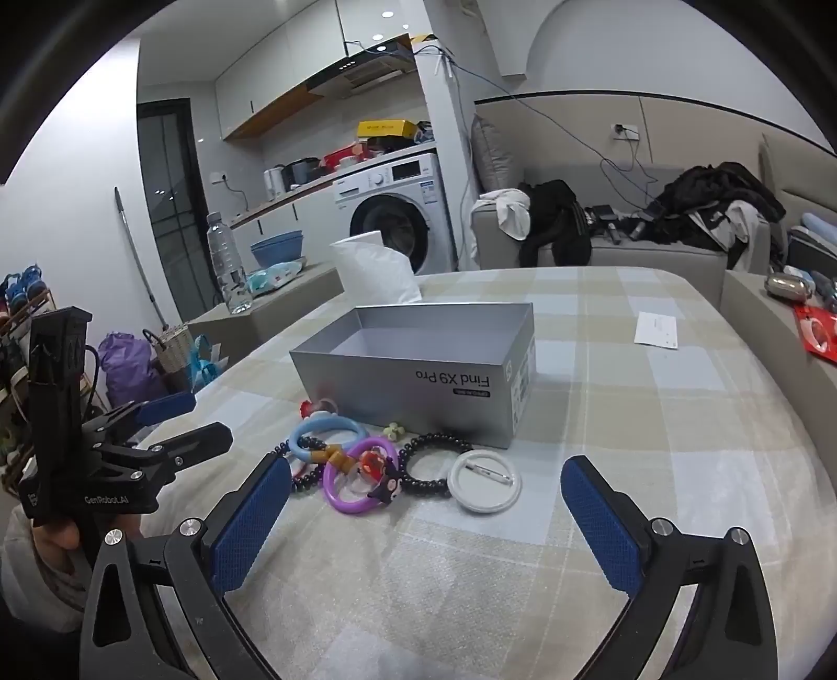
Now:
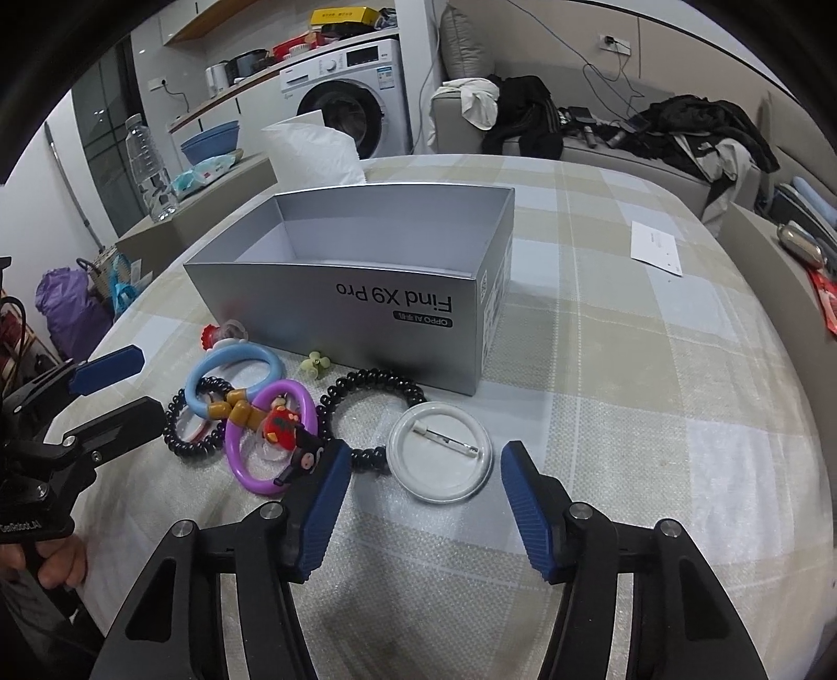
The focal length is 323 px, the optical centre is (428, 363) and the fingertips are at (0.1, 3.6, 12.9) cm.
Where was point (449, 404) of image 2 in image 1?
[490, 451]
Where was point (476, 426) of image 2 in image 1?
[509, 464]
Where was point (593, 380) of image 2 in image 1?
[596, 433]
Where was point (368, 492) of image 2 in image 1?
[433, 509]
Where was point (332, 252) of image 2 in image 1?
[399, 351]
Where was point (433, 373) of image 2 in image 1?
[479, 434]
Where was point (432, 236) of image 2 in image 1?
[476, 342]
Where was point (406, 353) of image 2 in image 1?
[461, 419]
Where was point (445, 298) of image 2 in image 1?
[485, 378]
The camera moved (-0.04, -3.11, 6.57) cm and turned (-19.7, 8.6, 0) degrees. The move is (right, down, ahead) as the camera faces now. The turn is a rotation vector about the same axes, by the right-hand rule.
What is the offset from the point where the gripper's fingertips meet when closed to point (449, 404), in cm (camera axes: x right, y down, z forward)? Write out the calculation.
Match in image 1: (490, 451)
Lens distortion: too large to triangulate
Depth ≈ 13.5 cm
Right of the camera = (x - centre x) · depth / focal length = (449 - 428) · 13.5 / 323 = 0.9 cm
Down from the camera = (y - centre y) · depth / focal length = (404 - 363) · 13.5 / 323 = 1.7 cm
From the fingertips = (right, down, depth) - fingertips = (0.9, 1.7, 13.5) - (0.1, 3.6, 12.9) = (0.8, -1.9, 0.6) cm
Between the fingers? maybe
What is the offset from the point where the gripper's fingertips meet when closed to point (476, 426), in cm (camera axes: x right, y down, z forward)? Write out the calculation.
Match in image 1: (509, 464)
Lens distortion: too large to triangulate
Depth ≈ 13.1 cm
Right of the camera = (x - centre x) · depth / focal length = (476 - 428) · 13.1 / 323 = 1.9 cm
Down from the camera = (y - centre y) · depth / focal length = (426 - 363) · 13.1 / 323 = 2.6 cm
From the fingertips = (right, down, depth) - fingertips = (1.9, 2.6, 13.1) - (0.1, 3.6, 12.9) = (1.8, -1.0, 0.2) cm
Between the fingers? yes
